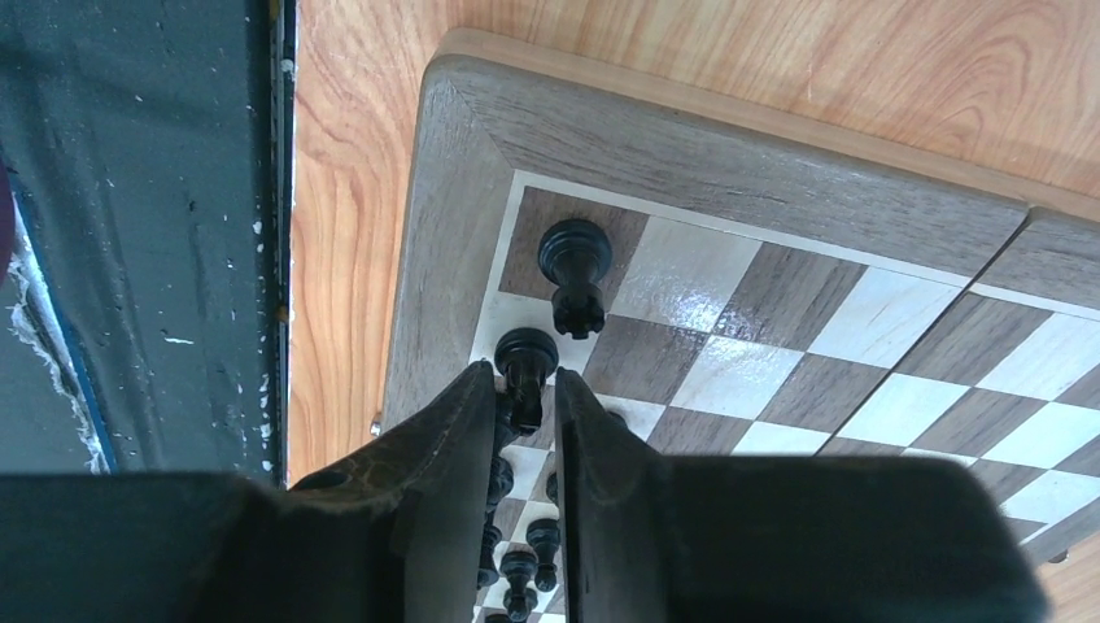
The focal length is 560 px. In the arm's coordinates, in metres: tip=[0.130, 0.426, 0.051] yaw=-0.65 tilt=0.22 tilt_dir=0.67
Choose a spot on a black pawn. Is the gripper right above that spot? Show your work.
Black pawn: at (544, 532)
Going straight down, the gripper lands at: (522, 375)
Offset right in the picture: about 0.004 m
Offset up in the picture: about -0.090 m
Picture right, in the arm's axes = (cos(yaw), sin(yaw)) = (cos(-0.65), sin(-0.65)) = (0.796, -0.605)
Picture up, in the arm's axes = (-sin(yaw), cos(yaw)) = (0.605, 0.796)
Move = offset right * picture right + offset up * picture up = 0.004 * (0.796, -0.605) + (-0.090) * (0.605, 0.796) = (-0.051, -0.074) m
Target = tip + move = (0.130, 0.426) + (-0.051, -0.074) = (0.079, 0.352) m
Distance to move = sqrt((-0.051)^2 + (-0.074)^2) = 0.090 m
Lined up (within 0.02 m)? 0.090 >= 0.02, so no
